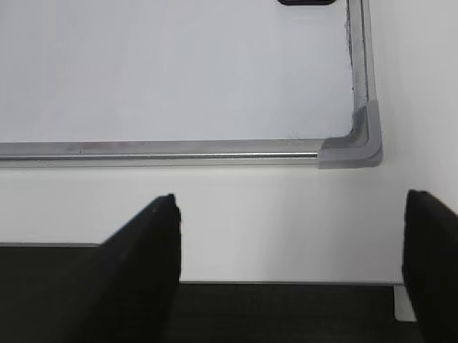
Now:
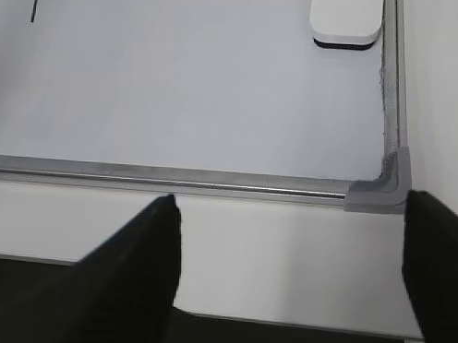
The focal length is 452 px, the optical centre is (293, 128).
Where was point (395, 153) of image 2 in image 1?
[365, 107]
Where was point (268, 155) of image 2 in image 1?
[238, 120]
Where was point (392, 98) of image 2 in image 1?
[359, 51]
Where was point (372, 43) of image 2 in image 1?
out of view
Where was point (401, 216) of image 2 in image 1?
[374, 168]
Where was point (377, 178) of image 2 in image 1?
[348, 134]
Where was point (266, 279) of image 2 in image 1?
[246, 242]
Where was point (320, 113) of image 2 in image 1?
[288, 73]
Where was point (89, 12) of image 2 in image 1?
out of view
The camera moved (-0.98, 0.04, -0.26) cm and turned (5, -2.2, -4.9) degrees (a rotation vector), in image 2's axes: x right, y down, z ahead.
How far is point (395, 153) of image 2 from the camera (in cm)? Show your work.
Match in image 1: (365, 107)
Lens distortion: small
With the camera's turn undone = (365, 107) rotated by (-5, 2.2, 4.9) degrees = (383, 153)
Disparity in x = 383 − 395 = -12 px
Pixels from centre = 383 − 293 = 90 px
Depth = (focal length × move right − pixels from centre × move ahead) ÷ disparity = (452 × (-0.98) − 90 × (-0.26)) ÷ (-12) = (-442.96 − (-23.4)) ÷ (-12) = -419.56 ÷ (-12) = 35.0 cm
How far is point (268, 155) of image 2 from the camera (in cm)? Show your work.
Match in image 1: (238, 120)
Lens distortion: small
With the camera's turn undone = (238, 120) rotated by (-5, 2.2, 4.9) degrees = (255, 155)
Disparity in x = 255 − 268 = -13 px
Pixels from centre = 255 − 293 = -38 px
Depth = (focal length × move right − pixels from centre × move ahead) ÷ disparity = (452 × (-0.98) − (-38) × (-0.26)) ÷ (-13) = (-442.96 − 9.88) ÷ (-13) = -452.84 ÷ (-13) = 34.8 cm
